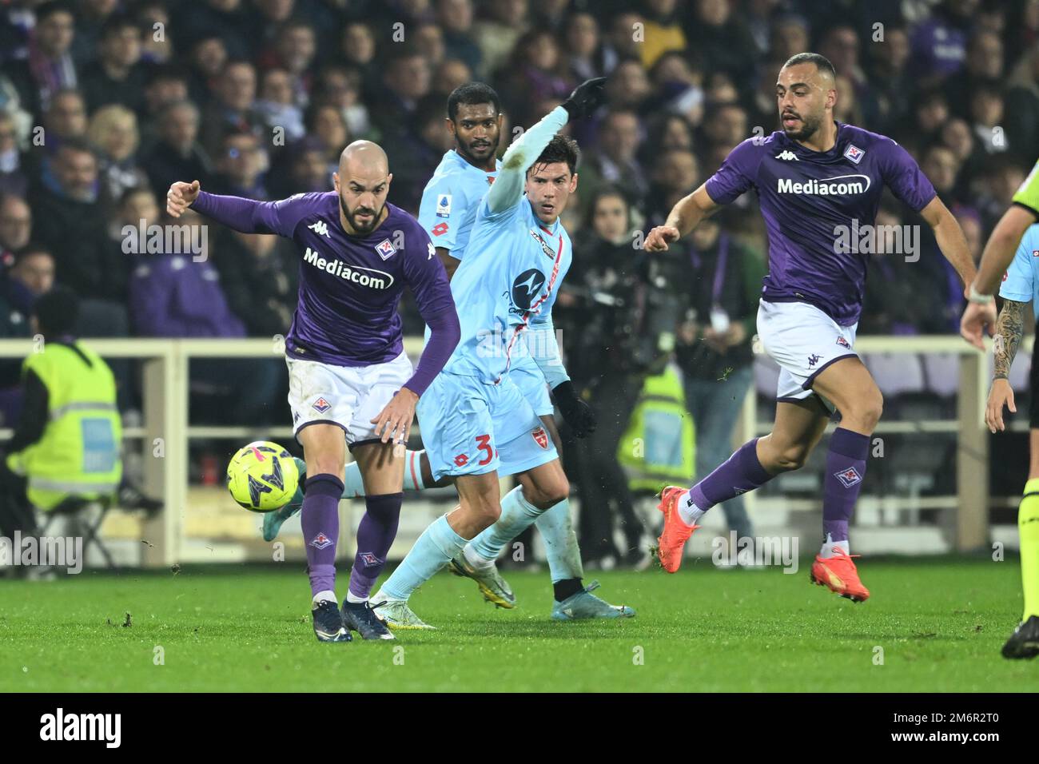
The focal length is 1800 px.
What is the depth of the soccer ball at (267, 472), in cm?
753.5
